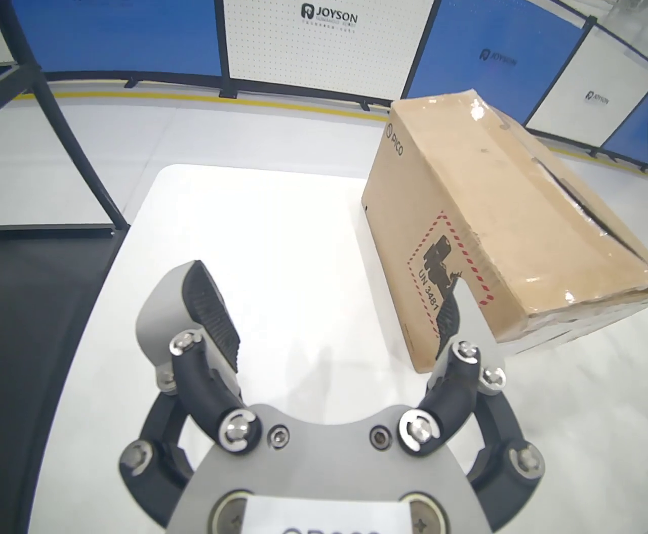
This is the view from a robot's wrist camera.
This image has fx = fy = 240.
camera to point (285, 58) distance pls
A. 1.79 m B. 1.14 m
A. 1.79 m
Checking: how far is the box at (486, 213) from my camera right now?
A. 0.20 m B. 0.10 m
A. 0.20 m
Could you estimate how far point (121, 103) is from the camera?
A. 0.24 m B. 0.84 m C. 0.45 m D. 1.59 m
D. 1.59 m
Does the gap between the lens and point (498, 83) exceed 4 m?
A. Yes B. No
B. No
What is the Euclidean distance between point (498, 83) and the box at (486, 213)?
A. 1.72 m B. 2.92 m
B. 2.92 m
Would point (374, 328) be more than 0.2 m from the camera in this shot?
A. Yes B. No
A. Yes
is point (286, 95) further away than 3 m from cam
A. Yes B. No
B. No
